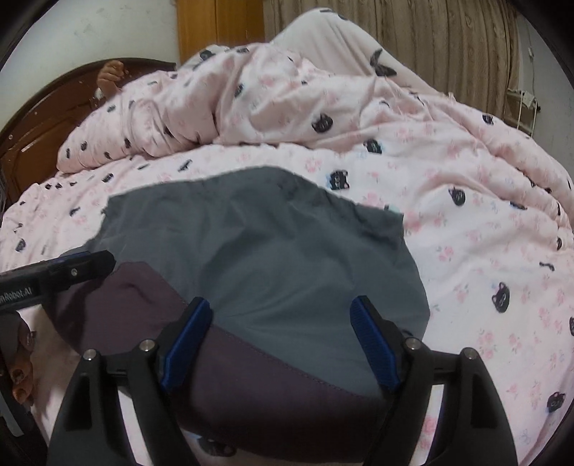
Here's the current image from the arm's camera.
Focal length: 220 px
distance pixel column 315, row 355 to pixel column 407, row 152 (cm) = 29.7
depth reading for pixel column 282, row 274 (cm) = 13.1
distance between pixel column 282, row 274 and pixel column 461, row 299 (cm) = 15.8
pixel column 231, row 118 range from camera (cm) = 33.4
